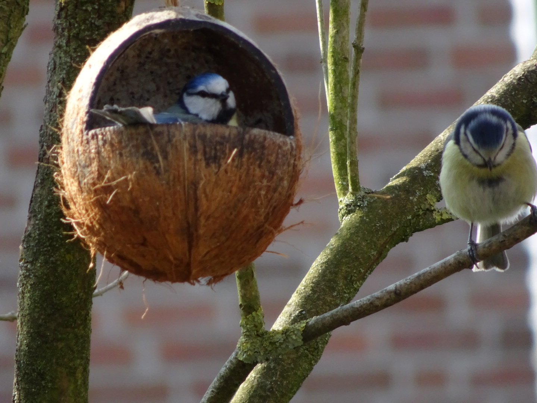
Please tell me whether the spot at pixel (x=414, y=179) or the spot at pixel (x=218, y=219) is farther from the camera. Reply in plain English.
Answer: Looking at the spot at pixel (x=414, y=179) and the spot at pixel (x=218, y=219), the one further back is the spot at pixel (x=414, y=179).
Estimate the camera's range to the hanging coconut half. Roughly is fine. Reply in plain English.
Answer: The camera is separated from the hanging coconut half by 472 mm.
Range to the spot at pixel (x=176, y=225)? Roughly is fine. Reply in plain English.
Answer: The spot at pixel (x=176, y=225) lies at roughly 482 mm from the camera.
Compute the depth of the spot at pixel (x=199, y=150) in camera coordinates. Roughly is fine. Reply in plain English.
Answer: The camera depth at the spot at pixel (x=199, y=150) is 473 mm.
